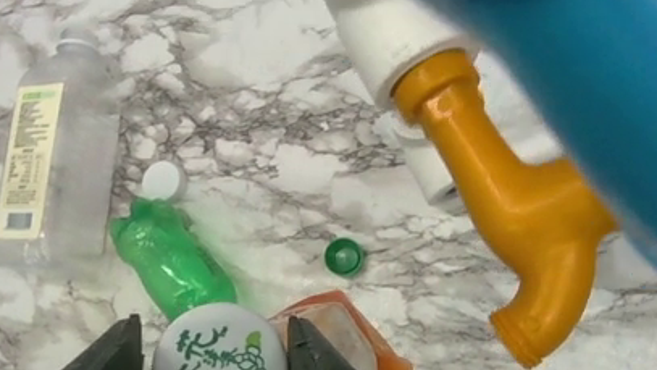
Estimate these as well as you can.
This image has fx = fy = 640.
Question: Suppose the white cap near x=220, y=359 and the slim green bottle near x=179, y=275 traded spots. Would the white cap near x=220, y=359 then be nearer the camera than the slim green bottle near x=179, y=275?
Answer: no

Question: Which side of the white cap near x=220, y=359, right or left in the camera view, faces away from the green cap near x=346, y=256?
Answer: left

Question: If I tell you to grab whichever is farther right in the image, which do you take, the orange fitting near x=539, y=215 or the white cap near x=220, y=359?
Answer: the orange fitting

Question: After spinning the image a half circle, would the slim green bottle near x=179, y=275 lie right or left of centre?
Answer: right

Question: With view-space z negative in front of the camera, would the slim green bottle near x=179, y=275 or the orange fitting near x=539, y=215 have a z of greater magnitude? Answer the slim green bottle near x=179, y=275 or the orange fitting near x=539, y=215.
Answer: the slim green bottle

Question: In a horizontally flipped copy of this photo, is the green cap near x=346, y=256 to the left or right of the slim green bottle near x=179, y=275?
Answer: left

